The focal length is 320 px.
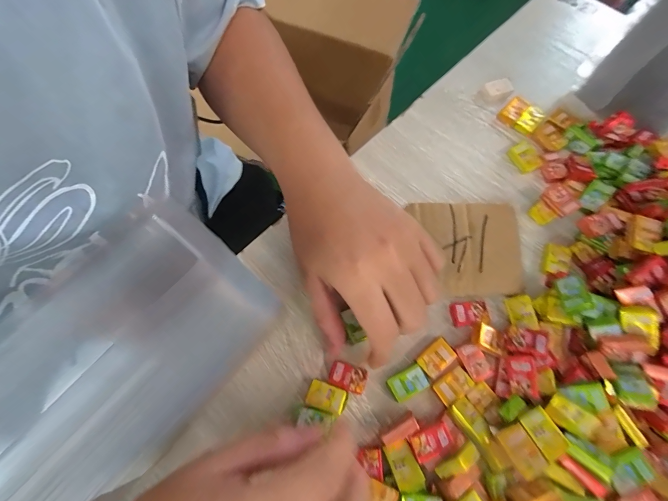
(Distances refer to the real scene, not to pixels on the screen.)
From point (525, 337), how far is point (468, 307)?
4.1 cm

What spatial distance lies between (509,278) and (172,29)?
318mm

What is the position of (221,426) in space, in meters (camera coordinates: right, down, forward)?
(-0.078, 0.121, 0.223)

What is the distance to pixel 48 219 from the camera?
21.0 cm

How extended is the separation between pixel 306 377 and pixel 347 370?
0.100 ft

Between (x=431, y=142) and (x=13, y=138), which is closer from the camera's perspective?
(x=13, y=138)

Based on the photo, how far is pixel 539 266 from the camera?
0.854 ft

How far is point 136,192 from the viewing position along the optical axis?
0.26 metres

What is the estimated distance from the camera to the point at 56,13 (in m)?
0.17

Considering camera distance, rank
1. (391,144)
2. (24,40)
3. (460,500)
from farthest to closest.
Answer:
(391,144), (460,500), (24,40)

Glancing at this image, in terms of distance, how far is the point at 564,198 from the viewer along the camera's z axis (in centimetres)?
26.0

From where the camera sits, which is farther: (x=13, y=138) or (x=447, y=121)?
(x=447, y=121)

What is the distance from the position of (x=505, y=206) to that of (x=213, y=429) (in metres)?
0.29

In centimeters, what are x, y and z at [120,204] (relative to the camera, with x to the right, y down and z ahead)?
(-16.4, -3.5, 24.7)

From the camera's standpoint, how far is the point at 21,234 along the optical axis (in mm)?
200

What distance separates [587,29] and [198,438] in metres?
0.53

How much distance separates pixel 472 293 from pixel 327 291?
4.49 inches

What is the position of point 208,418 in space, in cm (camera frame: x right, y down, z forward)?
(-8.7, 11.6, 22.4)

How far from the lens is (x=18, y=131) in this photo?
177 mm

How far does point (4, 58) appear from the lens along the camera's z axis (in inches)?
6.20

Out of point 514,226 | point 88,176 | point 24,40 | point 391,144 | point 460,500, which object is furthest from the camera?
point 391,144

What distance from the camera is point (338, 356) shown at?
0.774 feet

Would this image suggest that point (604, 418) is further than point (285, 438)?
Yes
